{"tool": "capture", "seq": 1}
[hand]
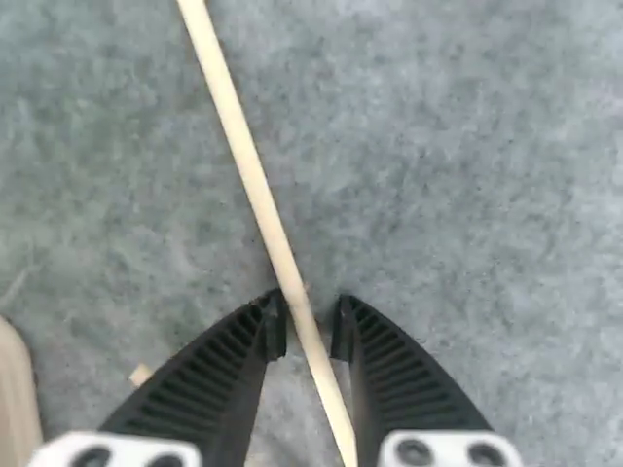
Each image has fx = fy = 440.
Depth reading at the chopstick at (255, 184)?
Approximately 12.0 centimeters.
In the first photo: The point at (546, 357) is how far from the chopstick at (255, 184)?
My estimate is 10.2 centimeters.
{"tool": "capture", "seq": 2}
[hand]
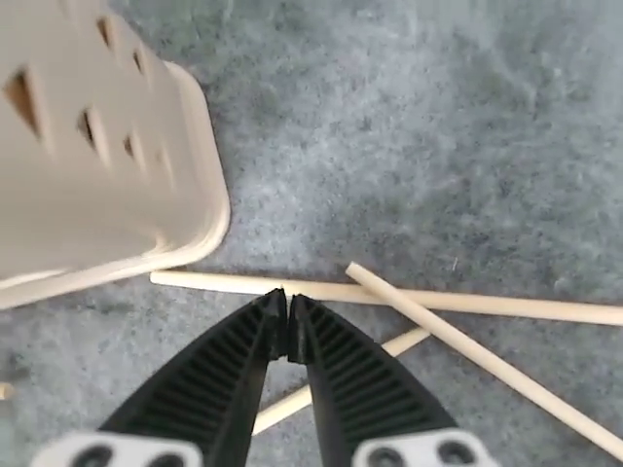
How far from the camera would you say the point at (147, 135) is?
11.3 centimeters, roughly.
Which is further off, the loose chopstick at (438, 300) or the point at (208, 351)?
The loose chopstick at (438, 300) is the more distant one.
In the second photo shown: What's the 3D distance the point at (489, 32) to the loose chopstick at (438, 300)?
About 9.1 centimeters, straight-line.
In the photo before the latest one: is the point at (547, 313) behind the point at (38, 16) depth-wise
Yes
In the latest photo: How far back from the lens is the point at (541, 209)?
About 14.5 centimeters.
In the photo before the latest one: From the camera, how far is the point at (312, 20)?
The camera is 11.5 centimeters from the point at (312, 20).
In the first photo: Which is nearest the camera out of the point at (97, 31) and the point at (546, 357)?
That would be the point at (97, 31).
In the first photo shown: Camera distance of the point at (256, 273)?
That's 12.6 centimeters.
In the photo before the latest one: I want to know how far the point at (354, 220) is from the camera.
The camera is 12.4 centimeters from the point at (354, 220).
